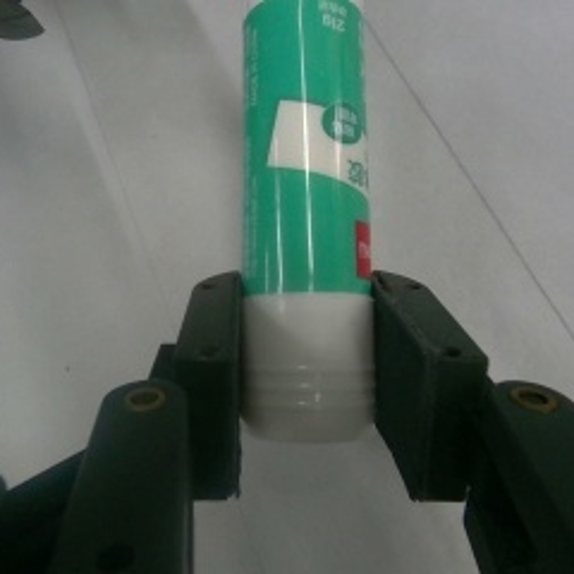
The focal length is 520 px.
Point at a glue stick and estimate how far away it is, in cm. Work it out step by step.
Position in the image: (307, 304)
Edges: (245, 221), (367, 221)
Size in the image = 367 - 245 = 122 px
Real size ≈ 2.1 cm
Distance from the camera = focal length · real size / size in the image = 520 · 2.1 / 122 = 9.0 cm
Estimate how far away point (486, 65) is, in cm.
14.8
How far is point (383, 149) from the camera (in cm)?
14.8
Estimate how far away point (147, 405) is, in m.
0.07
